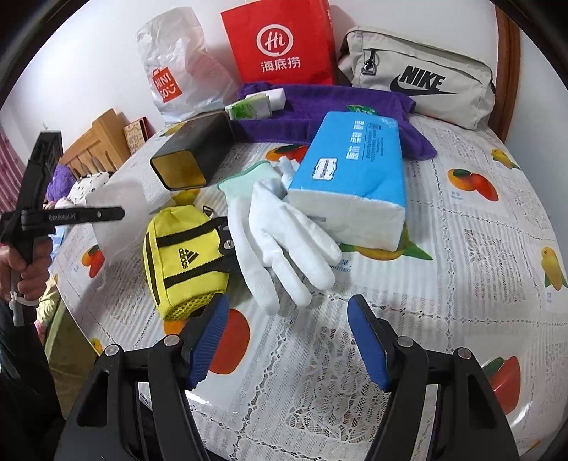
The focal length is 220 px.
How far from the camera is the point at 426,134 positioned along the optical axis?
10.85 inches

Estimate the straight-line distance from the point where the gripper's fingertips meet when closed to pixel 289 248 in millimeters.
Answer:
40

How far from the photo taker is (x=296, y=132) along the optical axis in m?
0.28

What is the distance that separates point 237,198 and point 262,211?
0.112 feet

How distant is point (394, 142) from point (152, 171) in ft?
1.32

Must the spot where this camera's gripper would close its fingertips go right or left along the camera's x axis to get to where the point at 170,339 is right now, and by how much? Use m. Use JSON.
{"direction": "left", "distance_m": 0.048}

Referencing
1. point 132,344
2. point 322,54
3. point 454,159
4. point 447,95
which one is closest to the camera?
point 132,344

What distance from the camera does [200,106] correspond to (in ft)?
1.46

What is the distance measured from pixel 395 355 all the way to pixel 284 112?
0.42 meters

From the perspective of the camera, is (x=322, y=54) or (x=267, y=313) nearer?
(x=267, y=313)

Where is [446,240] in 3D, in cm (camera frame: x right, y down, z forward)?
(14.8, -0.1, 16.6)

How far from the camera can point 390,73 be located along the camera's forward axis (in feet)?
0.98

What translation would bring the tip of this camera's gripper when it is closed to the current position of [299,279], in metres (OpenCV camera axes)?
(0.006, -0.009, 0.022)

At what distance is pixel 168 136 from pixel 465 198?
610 mm

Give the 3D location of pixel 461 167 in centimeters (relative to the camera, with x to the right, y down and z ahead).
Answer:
(24.3, -10.4, 22.2)

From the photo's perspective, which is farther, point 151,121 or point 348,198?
point 151,121

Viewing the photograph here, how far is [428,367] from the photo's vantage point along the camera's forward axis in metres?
0.06

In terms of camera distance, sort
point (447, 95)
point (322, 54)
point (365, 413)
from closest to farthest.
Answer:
point (365, 413) → point (447, 95) → point (322, 54)

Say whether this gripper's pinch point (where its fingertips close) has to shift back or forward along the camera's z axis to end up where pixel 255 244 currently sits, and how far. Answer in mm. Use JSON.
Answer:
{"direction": "forward", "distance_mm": 33}

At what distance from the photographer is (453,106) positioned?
279 mm

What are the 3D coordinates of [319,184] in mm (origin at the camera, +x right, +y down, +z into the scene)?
(22, -40, 150)

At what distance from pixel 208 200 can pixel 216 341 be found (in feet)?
0.66

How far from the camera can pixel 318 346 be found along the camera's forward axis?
137 mm

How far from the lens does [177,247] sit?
0.18 metres

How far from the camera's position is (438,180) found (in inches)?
8.34
